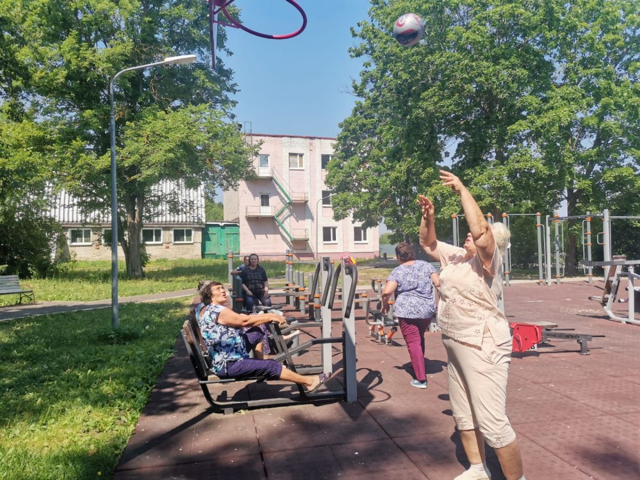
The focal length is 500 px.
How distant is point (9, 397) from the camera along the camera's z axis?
213 inches

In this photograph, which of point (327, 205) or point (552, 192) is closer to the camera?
point (552, 192)

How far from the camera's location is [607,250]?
42.5 feet

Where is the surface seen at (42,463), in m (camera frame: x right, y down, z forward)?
(-2.04, 1.65, 3.66)

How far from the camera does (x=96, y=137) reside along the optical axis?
22.4m

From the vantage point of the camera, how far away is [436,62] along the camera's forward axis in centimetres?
2198

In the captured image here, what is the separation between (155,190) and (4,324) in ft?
51.6

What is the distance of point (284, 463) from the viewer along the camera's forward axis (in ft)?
11.9

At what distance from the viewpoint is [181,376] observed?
6273mm

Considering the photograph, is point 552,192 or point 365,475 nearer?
point 365,475

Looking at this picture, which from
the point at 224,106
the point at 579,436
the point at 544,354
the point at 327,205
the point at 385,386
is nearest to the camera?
the point at 579,436

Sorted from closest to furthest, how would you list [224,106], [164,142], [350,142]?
[164,142], [224,106], [350,142]

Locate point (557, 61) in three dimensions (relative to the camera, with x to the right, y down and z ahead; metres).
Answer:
(11.07, -8.36, 23.20)

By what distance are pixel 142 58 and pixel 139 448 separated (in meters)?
21.7

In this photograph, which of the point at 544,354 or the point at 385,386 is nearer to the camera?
the point at 385,386

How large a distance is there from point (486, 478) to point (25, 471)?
317cm

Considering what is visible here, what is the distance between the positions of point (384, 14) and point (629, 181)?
14.6 meters

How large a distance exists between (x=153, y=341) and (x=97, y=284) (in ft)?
42.4

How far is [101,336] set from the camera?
28.6 feet

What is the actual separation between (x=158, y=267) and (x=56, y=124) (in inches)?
527

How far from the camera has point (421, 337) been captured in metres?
5.63

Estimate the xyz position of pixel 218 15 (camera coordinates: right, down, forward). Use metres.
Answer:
(-2.27, -5.02, 11.12)

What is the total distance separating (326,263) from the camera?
5.80 meters
